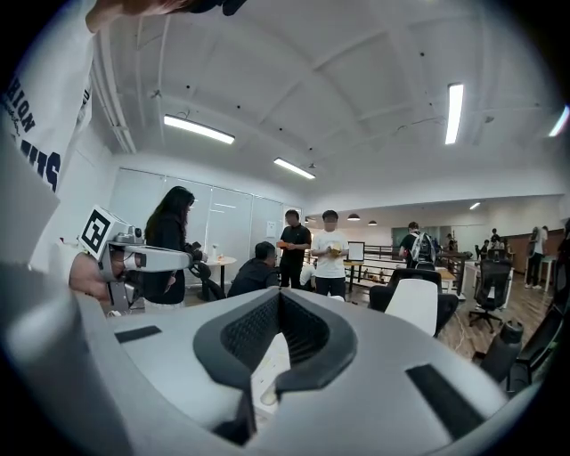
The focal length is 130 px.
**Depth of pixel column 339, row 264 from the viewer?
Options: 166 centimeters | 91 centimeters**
166 centimeters

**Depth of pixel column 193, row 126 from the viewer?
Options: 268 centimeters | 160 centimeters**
160 centimeters

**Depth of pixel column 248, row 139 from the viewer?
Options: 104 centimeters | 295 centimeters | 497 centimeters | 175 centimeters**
295 centimeters

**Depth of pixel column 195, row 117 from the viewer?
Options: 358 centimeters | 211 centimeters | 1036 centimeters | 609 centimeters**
211 centimeters

